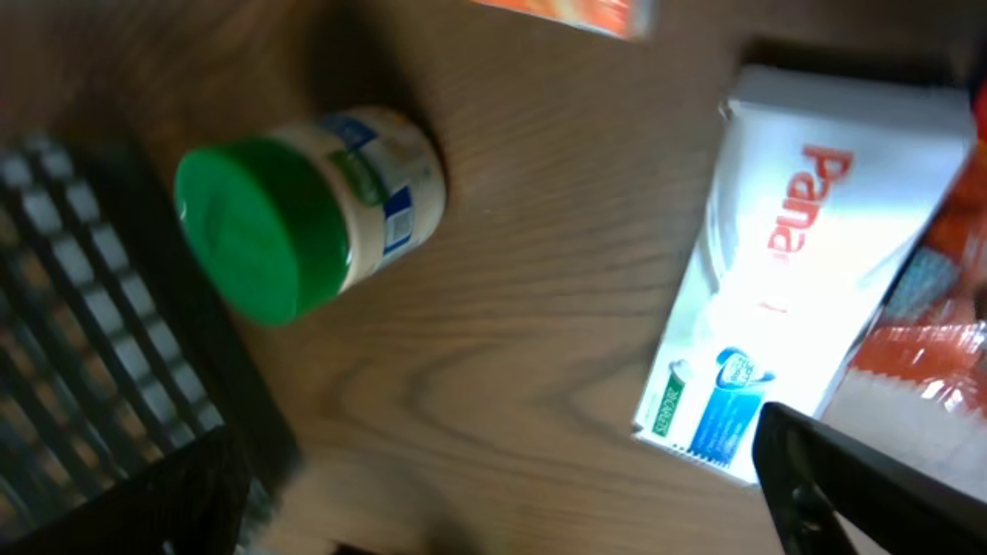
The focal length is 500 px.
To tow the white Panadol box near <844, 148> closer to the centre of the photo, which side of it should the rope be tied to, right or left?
Left

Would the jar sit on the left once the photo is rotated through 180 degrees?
No

